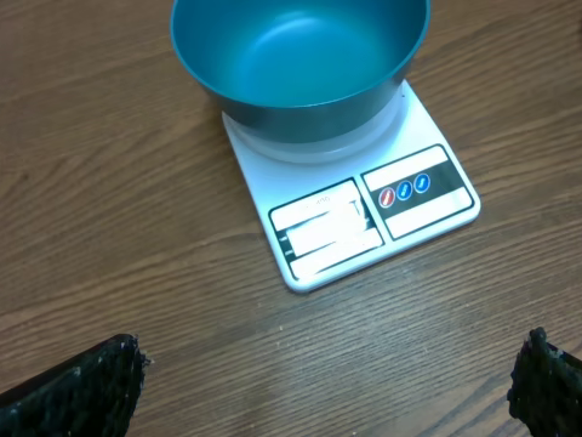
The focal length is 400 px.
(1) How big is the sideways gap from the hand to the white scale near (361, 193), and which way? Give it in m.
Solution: Right: 0.020 m
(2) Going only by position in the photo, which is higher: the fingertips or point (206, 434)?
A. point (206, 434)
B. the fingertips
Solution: B. the fingertips
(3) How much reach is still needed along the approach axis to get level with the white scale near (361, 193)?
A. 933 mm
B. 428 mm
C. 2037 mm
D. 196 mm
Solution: D. 196 mm
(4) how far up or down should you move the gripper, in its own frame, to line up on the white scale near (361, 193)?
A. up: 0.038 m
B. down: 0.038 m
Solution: B. down: 0.038 m
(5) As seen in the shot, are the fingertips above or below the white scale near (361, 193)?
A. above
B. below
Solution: B. below
